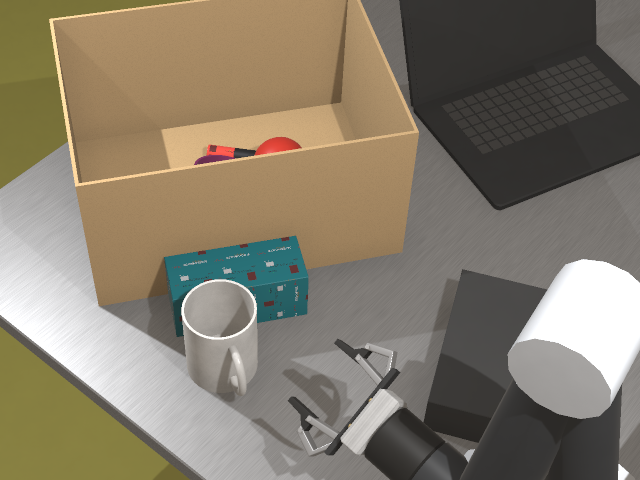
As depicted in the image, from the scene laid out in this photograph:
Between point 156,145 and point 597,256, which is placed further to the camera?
point 156,145

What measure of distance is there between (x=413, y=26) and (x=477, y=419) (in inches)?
23.90

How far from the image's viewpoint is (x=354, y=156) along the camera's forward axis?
1304 millimetres

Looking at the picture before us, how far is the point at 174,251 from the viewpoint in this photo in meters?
1.35

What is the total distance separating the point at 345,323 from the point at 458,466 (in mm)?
333

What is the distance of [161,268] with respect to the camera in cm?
136.8

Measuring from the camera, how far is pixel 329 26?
1.53 meters

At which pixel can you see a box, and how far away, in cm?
(248, 268), 134.3 cm

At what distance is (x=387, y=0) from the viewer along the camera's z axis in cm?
181.6

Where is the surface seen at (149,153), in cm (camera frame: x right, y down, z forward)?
(-24.1, -12.2, 156.6)

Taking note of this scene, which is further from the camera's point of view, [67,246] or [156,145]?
[156,145]

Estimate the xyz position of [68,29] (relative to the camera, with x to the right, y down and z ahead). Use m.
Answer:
(-0.324, -0.271, 1.427)

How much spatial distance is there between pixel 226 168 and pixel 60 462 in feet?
3.56

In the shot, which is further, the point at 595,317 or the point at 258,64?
the point at 258,64

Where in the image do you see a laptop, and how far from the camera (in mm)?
(519,92), 1662 mm

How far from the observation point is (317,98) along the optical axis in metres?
1.63

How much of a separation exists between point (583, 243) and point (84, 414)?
114.5cm

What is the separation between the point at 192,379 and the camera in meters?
1.33

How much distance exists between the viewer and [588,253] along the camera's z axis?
1477 millimetres
